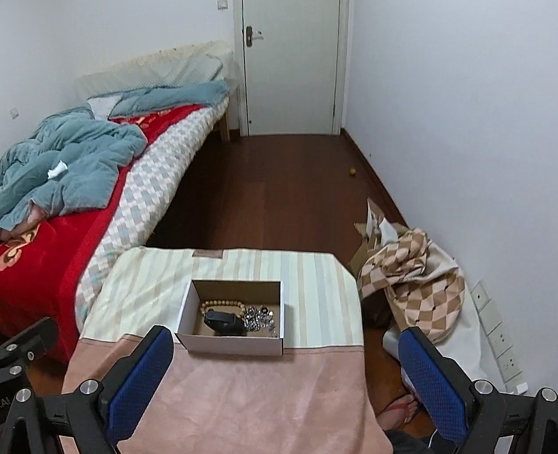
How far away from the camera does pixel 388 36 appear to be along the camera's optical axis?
1.192 m

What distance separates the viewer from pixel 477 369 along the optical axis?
0.562 meters

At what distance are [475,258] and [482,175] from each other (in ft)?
0.926

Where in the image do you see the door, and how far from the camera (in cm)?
(292, 43), 188.5 cm

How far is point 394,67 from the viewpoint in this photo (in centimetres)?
121.4

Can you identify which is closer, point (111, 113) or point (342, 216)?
point (342, 216)

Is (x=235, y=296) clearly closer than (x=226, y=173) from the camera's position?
Yes

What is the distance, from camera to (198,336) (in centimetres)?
39.8

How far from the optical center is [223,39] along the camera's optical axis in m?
1.815

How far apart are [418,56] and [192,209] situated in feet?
4.808

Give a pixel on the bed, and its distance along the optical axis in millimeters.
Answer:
[80,198], 704 millimeters

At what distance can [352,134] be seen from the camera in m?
2.159

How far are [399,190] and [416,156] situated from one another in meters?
0.262

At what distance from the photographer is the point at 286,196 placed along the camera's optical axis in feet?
5.371

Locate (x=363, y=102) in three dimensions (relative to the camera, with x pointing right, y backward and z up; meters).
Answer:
(0.611, -1.798, 0.932)

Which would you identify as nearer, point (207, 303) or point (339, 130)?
point (207, 303)

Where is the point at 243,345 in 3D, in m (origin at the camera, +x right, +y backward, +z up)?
(-0.059, -0.413, -0.191)

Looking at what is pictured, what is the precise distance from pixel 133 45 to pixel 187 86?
30.33 inches

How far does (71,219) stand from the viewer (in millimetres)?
683
